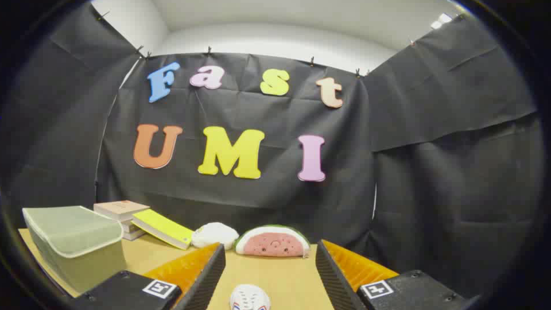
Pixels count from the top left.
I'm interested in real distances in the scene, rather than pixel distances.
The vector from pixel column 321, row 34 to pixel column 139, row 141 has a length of 74.0 inches.
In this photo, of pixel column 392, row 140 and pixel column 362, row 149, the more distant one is pixel column 362, row 149.
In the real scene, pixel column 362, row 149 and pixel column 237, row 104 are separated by 33.5 inches, point to point.
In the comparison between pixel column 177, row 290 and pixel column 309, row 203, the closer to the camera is pixel column 177, row 290.
